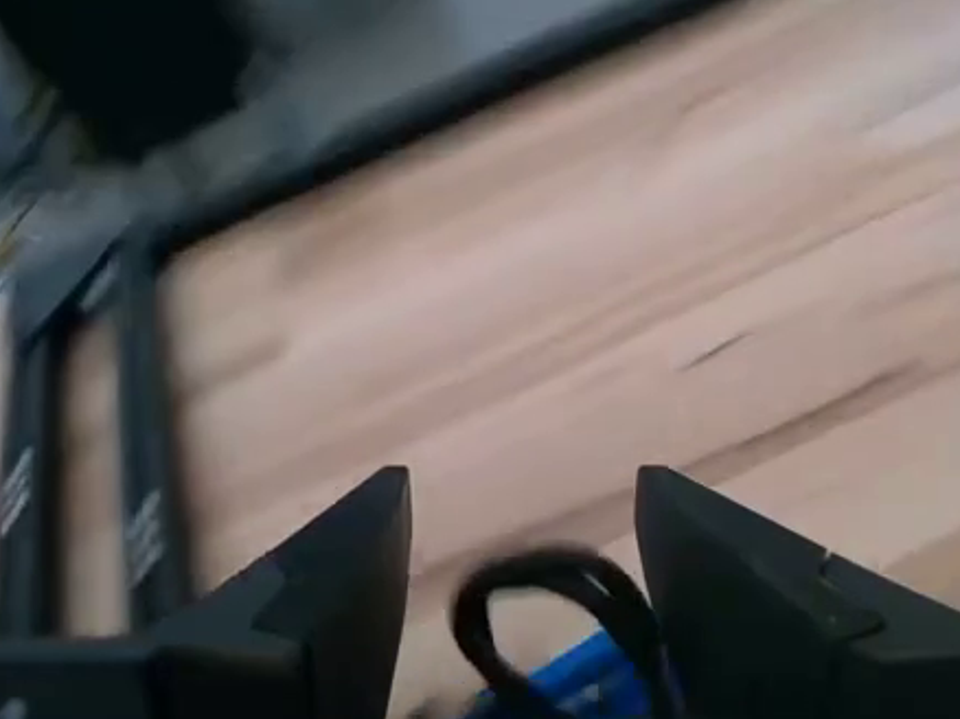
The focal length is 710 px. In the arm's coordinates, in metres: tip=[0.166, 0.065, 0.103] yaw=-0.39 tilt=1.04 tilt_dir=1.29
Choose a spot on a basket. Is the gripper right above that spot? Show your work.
Basket: pixel (560, 693)
Spot straight below the gripper: (568, 644)
Gap right in the image ~ -0.003 m
Gap up in the image ~ -0.010 m
Image right, in the arm's axes = (cos(yaw), sin(yaw)) = (cos(-0.39), sin(-0.39)) = (0.925, -0.380)
Image up, in the arm's axes = (-sin(yaw), cos(yaw)) = (0.380, 0.925)
Move = gap right * image right + gap up * image up = -0.003 * (0.925, -0.380) + (-0.010) * (0.380, 0.925) = (-0.007, -0.008) m
Goal = tip + move = (0.166, 0.065) + (-0.007, -0.008) = (0.159, 0.057) m
Distance to move = sqrt((-0.007)**2 + (-0.008)**2) = 0.011 m
Lined up (within 0.02 m)? 0.011 < 0.02, so yes
